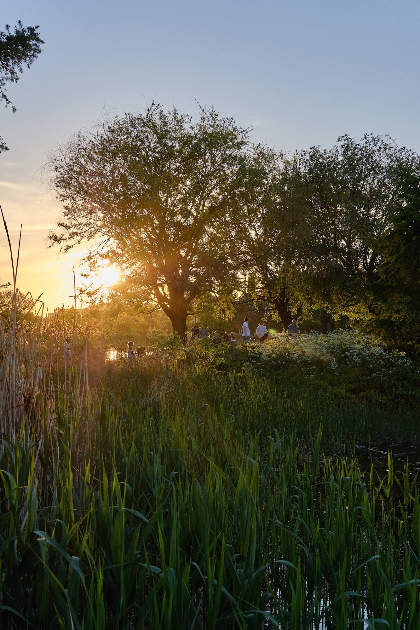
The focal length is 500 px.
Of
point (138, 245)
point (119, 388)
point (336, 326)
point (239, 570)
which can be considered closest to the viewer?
point (239, 570)

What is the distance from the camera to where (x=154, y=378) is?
23.0 ft

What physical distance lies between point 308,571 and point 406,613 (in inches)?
18.2

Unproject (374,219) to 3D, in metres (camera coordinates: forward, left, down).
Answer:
(26.19, -8.59, -4.98)

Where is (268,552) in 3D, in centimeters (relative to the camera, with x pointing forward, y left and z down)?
(267, -31, 127)

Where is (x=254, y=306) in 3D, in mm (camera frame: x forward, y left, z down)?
(33875, -3002, -564)

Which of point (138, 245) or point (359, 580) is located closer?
point (359, 580)

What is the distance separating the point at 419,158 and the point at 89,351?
27285 mm

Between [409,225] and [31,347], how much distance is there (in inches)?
335

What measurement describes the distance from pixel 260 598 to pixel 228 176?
2117 centimetres

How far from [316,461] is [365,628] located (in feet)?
4.49

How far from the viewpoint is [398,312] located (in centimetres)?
1034

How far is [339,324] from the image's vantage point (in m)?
36.0

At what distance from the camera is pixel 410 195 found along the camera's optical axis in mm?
9773

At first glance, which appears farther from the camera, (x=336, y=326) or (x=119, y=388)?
(x=336, y=326)

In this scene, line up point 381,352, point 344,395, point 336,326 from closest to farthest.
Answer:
1. point 344,395
2. point 381,352
3. point 336,326

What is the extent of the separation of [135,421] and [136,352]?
270 inches

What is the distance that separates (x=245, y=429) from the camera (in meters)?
6.01

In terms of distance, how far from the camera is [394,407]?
988 centimetres

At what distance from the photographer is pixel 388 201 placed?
26906 mm

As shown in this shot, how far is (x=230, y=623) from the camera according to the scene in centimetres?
215

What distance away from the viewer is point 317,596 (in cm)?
216

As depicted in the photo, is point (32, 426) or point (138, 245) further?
point (138, 245)
